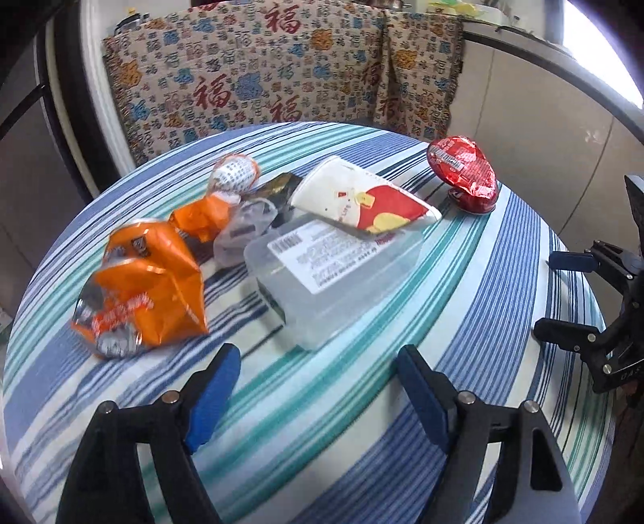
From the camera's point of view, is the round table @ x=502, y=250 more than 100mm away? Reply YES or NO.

YES.

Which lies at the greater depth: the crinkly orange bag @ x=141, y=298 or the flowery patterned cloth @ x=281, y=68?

The flowery patterned cloth.

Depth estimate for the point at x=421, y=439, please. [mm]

91mm.

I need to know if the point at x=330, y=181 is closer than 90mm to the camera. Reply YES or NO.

NO.

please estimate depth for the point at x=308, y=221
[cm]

12.9cm.

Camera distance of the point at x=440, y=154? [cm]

18.6cm.

